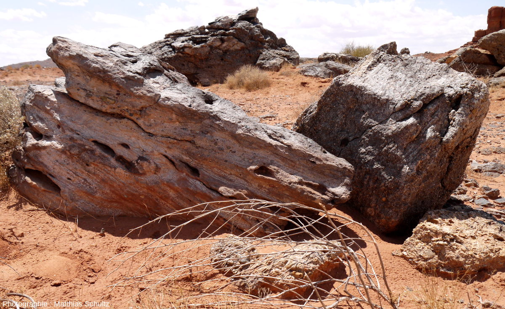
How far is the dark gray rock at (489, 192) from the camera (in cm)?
439.8
